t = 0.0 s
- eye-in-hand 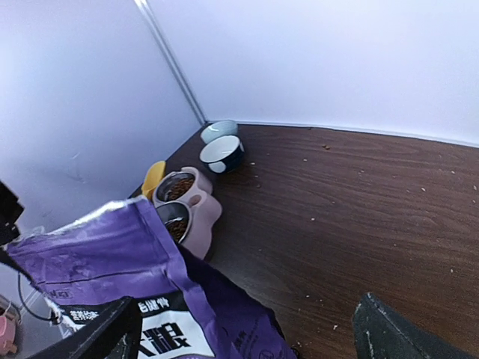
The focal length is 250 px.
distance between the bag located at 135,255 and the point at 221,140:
22.6 in
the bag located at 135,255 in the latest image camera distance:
5.1 in
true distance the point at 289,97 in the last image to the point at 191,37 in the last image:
15.2 in
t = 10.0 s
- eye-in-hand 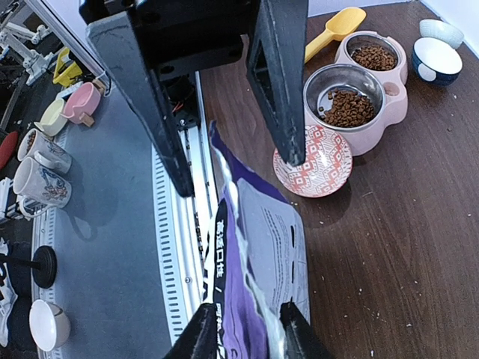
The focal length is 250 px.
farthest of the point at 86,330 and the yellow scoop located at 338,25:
the yellow scoop located at 338,25
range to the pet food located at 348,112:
15.5 in
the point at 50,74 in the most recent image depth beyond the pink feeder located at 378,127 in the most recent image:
21.5 in
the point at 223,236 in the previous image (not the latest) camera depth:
20.0 in
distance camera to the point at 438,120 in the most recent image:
14.8 in
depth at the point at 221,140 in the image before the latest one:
26.9 in
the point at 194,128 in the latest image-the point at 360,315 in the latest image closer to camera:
the point at 360,315 in the latest image
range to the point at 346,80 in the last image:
16.2 in
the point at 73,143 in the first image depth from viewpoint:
26.0 in
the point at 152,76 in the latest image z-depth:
3.4 in
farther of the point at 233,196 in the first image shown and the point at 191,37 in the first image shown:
the point at 191,37 in the first image shown
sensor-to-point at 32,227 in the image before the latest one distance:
22.9 in
